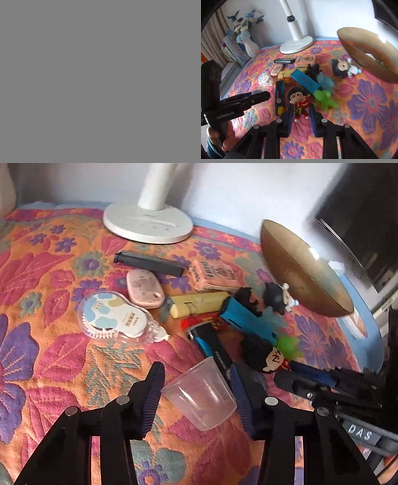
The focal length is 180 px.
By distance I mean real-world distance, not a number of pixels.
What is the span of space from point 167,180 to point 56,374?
312 millimetres

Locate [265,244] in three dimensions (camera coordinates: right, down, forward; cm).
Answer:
(11.4, -13.5, 26.9)

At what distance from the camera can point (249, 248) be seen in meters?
0.347

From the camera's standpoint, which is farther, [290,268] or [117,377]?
[290,268]

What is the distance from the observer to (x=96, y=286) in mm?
157

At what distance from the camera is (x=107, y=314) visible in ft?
0.430

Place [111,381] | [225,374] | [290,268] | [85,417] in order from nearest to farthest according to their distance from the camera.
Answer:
1. [85,417]
2. [111,381]
3. [225,374]
4. [290,268]

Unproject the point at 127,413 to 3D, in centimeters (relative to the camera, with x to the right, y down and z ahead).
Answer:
(-3.2, 4.1, 7.0)

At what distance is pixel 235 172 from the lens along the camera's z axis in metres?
0.287

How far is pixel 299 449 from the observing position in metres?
0.135

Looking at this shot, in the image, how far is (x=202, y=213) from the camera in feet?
1.224

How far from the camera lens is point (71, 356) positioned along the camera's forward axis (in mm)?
113

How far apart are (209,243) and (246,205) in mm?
195

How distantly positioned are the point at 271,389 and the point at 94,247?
0.266 metres

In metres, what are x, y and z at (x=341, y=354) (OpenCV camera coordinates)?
(0.290, 0.063, 0.275)

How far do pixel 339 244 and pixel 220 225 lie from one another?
52.5cm

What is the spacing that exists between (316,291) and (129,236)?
27.8 cm

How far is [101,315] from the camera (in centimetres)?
12.8

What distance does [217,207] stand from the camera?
367 mm

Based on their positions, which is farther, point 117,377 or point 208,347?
point 208,347

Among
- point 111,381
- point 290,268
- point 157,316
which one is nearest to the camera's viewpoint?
point 111,381

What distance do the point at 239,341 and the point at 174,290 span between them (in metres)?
0.090

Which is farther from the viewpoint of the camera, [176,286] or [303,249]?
[303,249]
